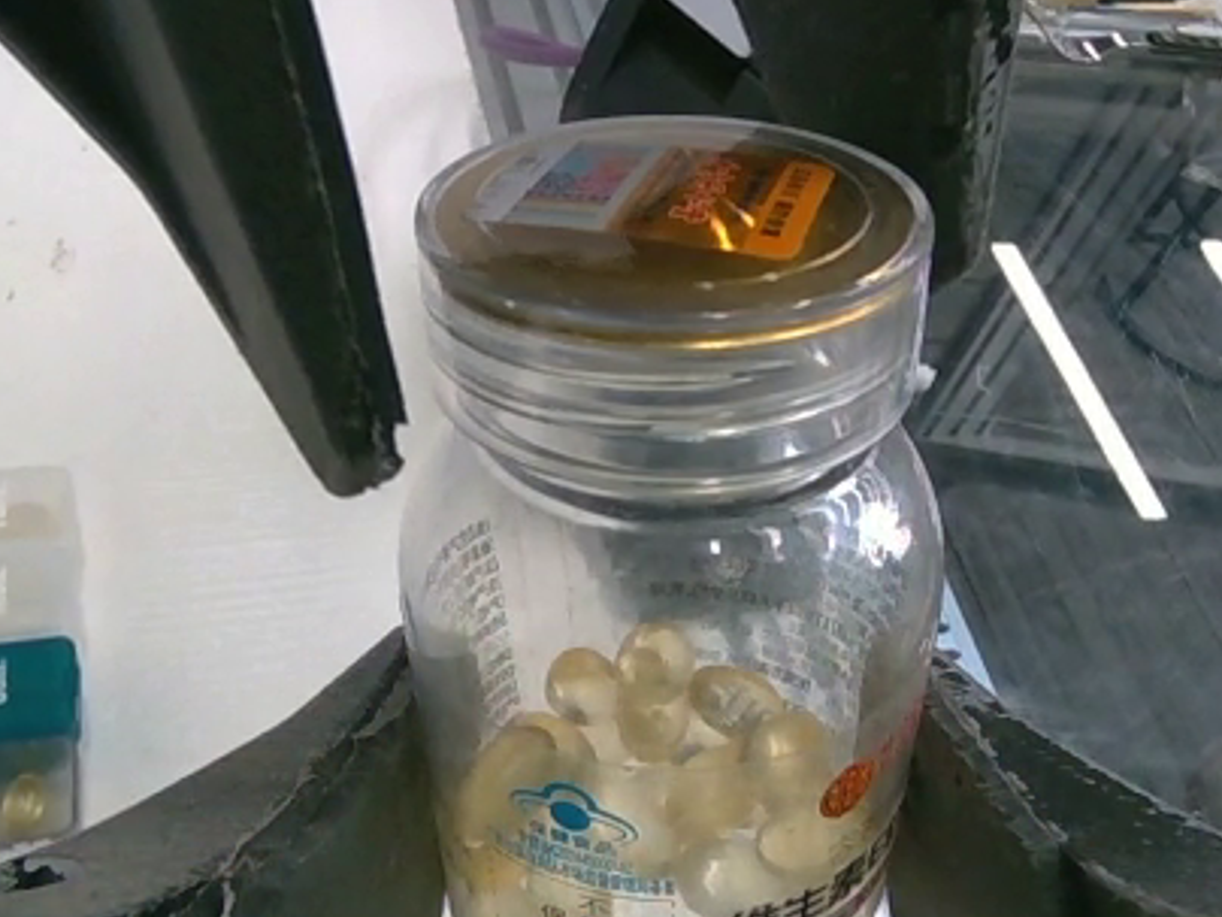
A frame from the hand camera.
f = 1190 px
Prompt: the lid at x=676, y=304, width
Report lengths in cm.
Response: Something like 3.6 cm.

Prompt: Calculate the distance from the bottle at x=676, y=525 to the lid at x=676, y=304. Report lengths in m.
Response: Around 0.018 m, point to point.

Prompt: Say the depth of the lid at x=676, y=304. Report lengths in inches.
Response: The lid at x=676, y=304 sits about 3.1 in away.

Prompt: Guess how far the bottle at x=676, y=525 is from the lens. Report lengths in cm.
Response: Estimated at 8.9 cm.

